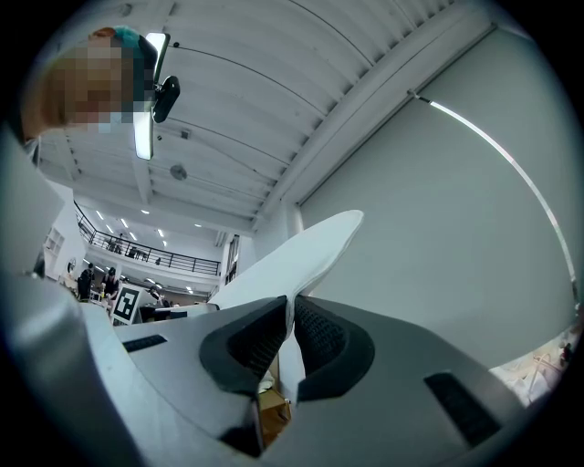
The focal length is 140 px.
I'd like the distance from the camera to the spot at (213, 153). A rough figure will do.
1.30 metres.
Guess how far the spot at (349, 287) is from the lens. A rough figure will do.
0.89 metres.
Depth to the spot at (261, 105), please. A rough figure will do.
0.97 metres.
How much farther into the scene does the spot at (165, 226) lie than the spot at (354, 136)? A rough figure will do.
3.63 metres.
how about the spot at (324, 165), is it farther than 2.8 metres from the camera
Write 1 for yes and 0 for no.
0
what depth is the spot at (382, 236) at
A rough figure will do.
0.78 metres.
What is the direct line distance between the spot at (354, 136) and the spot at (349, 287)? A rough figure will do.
1.26 metres.
